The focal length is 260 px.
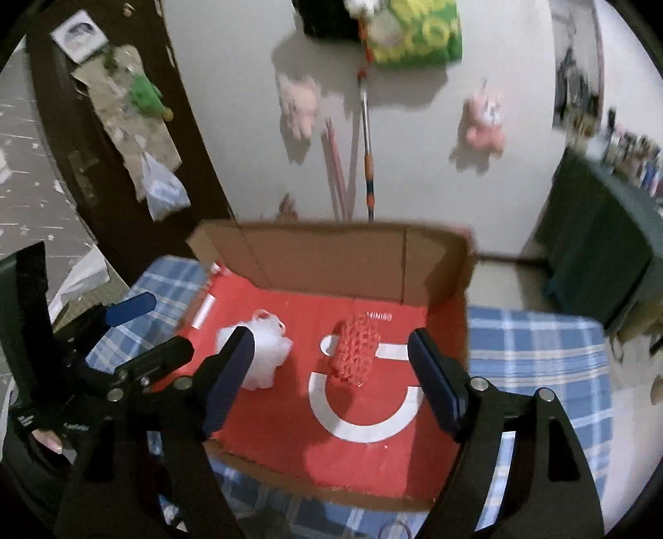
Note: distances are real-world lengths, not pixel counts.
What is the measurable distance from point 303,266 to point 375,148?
889mm

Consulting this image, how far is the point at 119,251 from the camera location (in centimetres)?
84.3

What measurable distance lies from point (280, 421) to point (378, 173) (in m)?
1.09

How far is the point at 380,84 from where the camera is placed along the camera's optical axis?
2.673 ft

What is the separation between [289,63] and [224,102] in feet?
1.37

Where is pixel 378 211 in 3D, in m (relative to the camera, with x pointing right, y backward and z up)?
(0.251, -1.276, 0.272)

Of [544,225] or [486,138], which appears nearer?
[486,138]

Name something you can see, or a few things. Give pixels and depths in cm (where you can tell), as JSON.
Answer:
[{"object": "red knitted pouf", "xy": [354, 353], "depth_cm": 27.3}, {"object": "open cardboard box", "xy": [332, 261], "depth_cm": 32.7}, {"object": "white mesh bath pouf", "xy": [261, 353]}, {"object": "blue plaid cloth", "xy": [539, 353], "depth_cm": 24.5}, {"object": "dark door", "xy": [104, 166]}]

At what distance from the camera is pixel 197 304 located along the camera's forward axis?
0.34m

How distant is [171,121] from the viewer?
0.98 meters

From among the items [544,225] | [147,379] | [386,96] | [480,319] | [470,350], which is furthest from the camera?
[544,225]

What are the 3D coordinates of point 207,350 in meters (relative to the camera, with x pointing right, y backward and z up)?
(-0.178, -0.328, -0.126)

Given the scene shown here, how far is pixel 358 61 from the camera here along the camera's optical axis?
765mm

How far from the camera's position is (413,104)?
0.84m

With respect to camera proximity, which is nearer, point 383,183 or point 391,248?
point 391,248

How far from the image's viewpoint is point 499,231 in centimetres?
110.8

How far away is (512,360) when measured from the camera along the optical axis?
0.25 meters
